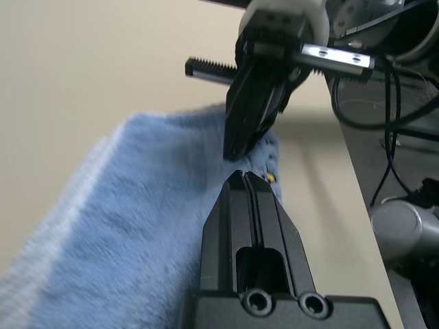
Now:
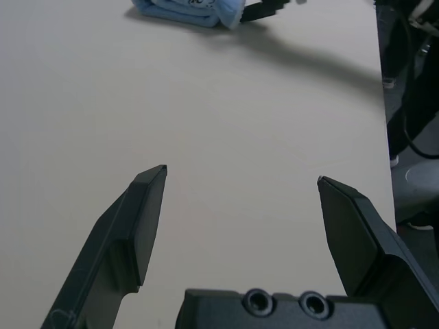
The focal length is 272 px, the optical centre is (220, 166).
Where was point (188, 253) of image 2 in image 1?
out of view
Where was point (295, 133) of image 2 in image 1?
hidden
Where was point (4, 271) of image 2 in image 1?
out of view
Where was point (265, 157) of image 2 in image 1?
hidden
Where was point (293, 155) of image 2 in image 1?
hidden
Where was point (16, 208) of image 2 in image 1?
out of view
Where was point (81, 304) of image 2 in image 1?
on the gripper
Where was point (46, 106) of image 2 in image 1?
out of view
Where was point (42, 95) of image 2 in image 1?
out of view
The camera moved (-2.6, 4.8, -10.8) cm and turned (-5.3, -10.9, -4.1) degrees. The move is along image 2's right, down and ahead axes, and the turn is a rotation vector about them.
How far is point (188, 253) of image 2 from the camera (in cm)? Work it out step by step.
Match in image 1: out of view, so can't triangulate
Depth by eye ≈ 22.5 cm
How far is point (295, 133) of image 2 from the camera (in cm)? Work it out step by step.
Match in image 1: hidden, so can't triangulate
Depth by eye ≈ 31.9 cm
